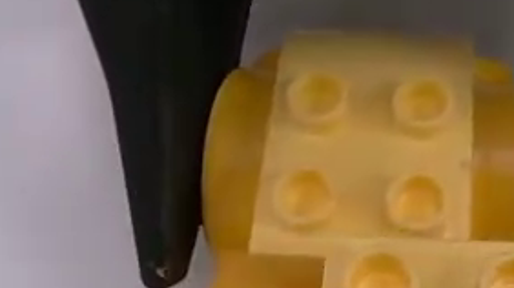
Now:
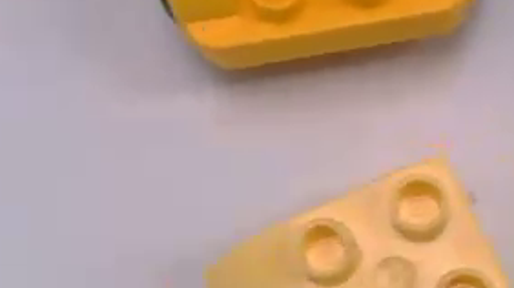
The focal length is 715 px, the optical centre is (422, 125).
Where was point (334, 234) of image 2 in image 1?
out of view
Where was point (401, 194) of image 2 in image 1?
out of view
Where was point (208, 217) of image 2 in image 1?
out of view
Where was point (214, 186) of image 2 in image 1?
out of view
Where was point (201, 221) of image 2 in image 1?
out of view
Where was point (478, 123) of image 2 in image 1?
out of view
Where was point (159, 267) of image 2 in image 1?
out of view
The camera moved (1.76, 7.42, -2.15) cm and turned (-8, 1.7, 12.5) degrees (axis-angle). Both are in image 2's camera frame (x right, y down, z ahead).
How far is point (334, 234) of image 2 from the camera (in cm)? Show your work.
Match in image 1: out of view, so can't triangulate
Depth ≈ 11.5 cm
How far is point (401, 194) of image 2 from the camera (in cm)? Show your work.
Match in image 1: out of view, so can't triangulate
Depth ≈ 11.7 cm
